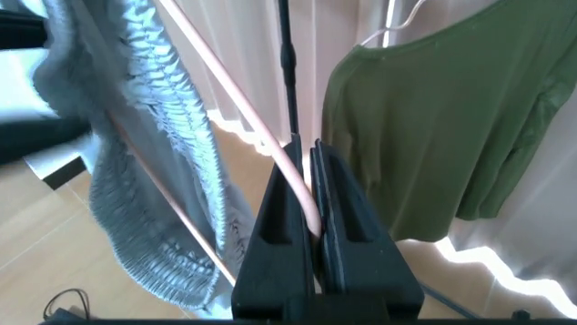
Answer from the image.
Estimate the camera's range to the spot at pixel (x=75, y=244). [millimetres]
about 1349mm
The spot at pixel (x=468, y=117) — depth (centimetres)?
about 46cm
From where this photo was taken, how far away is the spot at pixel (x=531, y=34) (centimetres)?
about 39cm
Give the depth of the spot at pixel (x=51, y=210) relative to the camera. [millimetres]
about 1491mm
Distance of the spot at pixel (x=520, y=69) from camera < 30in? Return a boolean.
true
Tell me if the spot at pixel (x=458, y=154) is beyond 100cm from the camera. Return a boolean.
false
